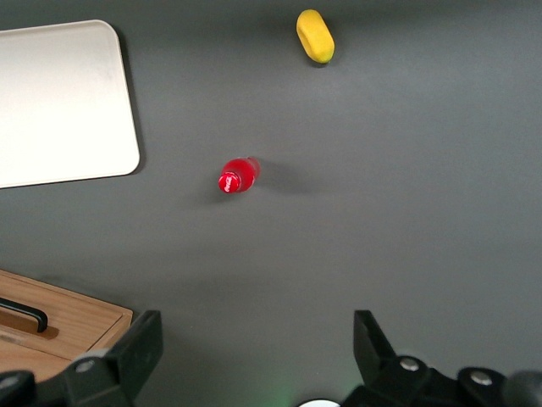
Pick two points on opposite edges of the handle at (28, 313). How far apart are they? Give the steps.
Physical span: about 8.1 cm
Opposite edges: (7, 299), (46, 326)
Span in pixels = sqrt((46 - 7)^2 + (326 - 299)^2) = 47 px
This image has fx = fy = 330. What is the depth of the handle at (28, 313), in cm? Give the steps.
Depth = focal length * physical span / span in pixels = 330 * 8.1 / 47 = 56.9 cm
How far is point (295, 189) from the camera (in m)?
0.618
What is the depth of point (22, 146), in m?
0.611
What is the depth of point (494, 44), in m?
0.565
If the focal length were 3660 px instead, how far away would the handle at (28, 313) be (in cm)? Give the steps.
Depth = focal length * physical span / span in pixels = 3660 * 8.1 / 47 = 630.8 cm
